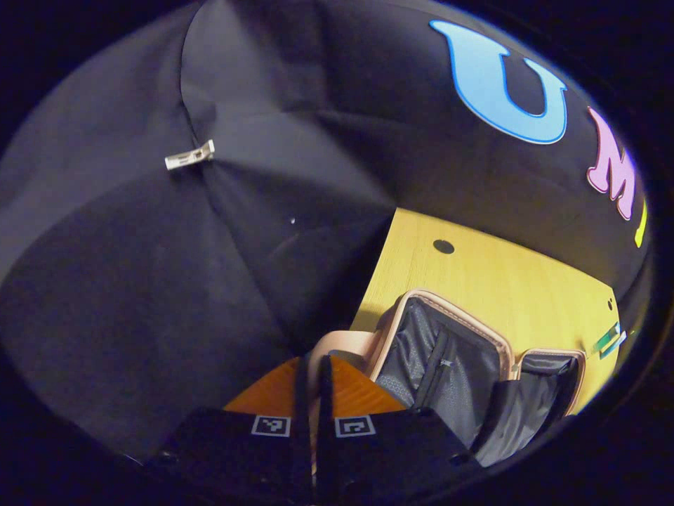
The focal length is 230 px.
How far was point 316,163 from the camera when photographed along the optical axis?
45.0 cm

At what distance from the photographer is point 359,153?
471 millimetres

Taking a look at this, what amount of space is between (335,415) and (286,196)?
1.523ft

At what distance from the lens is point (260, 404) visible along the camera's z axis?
6.7cm

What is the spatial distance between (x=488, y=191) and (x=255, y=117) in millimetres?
543

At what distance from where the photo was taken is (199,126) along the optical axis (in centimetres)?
27.8

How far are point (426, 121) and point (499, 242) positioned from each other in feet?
1.432

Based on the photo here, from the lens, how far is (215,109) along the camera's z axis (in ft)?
0.929

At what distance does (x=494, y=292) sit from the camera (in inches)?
16.10

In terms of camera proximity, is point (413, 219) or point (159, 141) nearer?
point (159, 141)

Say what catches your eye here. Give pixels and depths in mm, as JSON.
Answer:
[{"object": "table", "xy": [498, 282], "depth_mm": 431}, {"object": "suitcase", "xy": [449, 358], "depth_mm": 162}]

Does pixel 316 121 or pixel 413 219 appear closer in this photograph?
pixel 316 121

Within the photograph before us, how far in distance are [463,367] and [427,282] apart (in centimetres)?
28.8

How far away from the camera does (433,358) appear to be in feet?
0.531

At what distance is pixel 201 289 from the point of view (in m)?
0.377

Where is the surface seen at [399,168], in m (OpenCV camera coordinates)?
(0.148, -0.223, 0.479)

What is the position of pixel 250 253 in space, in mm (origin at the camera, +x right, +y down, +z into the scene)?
(-187, 0, 460)

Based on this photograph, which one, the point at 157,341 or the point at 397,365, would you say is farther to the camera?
the point at 157,341
